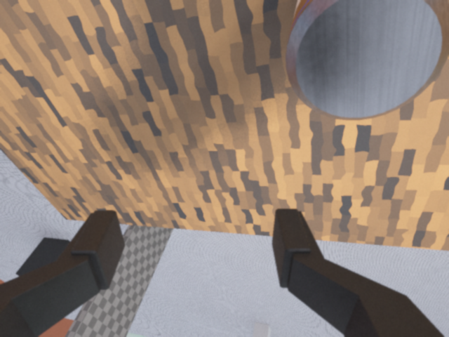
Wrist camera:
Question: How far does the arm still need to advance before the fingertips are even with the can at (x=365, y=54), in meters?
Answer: 0.026 meters along the approach axis.

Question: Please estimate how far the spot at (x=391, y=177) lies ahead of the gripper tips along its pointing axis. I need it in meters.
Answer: It's 0.169 meters.

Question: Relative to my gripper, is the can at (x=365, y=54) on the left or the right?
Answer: The answer is right.

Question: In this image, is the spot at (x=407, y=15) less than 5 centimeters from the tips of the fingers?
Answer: No.

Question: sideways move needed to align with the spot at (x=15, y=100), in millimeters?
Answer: About 245 millimeters left, I think.

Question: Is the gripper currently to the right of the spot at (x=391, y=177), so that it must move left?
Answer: No.

